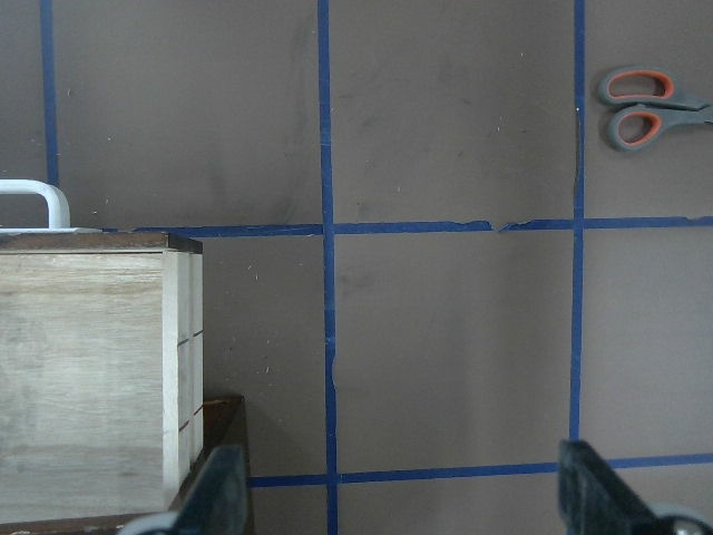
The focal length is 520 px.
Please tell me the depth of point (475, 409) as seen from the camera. Its depth is about 49.8 cm.
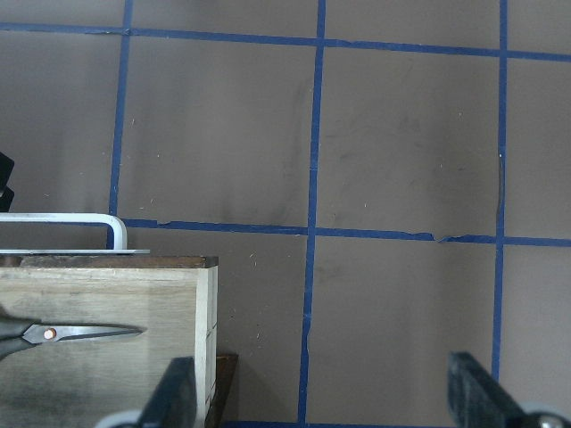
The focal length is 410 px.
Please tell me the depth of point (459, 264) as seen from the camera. Its depth is about 51.6 cm.
